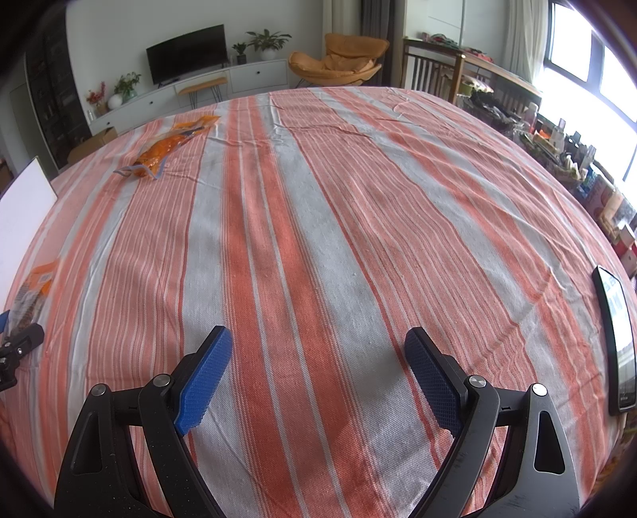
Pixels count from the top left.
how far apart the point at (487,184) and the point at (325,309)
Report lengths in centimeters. 23.5
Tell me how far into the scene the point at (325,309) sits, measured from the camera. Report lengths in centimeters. 13.6
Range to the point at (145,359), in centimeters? 11.6
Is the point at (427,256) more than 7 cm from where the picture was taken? Yep
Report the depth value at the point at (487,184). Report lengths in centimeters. 21.7
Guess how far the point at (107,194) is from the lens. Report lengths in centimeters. 23.0
